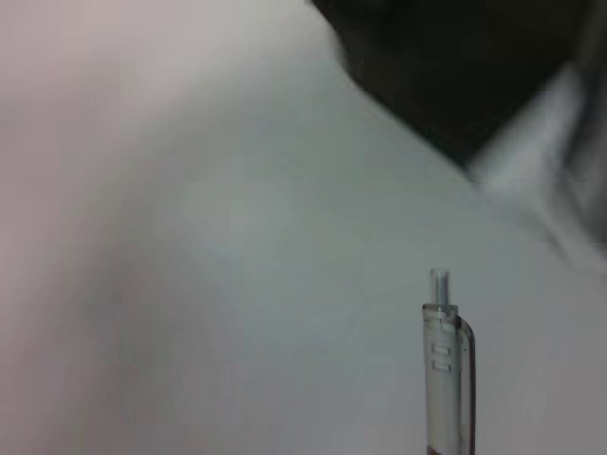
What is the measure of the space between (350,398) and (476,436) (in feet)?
0.193

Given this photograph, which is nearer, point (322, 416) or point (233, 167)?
point (322, 416)

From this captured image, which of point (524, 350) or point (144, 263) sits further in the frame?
point (144, 263)

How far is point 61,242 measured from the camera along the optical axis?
0.343 metres

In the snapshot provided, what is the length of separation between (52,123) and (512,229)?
28.9 cm

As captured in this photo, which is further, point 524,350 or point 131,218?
point 131,218

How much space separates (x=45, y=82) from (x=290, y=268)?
0.723 feet

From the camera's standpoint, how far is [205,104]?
36.5 cm

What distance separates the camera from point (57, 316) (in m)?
0.324

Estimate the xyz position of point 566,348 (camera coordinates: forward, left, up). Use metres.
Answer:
(0.273, -0.126, -0.055)

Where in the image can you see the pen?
(448, 370)

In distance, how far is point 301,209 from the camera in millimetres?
325

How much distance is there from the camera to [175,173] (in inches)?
13.72

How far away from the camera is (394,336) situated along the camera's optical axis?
0.288m

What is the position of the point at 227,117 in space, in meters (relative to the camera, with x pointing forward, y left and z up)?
(0.359, 0.044, 0.070)

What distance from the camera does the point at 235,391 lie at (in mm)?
291

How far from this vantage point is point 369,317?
294 mm

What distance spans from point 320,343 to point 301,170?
0.336ft
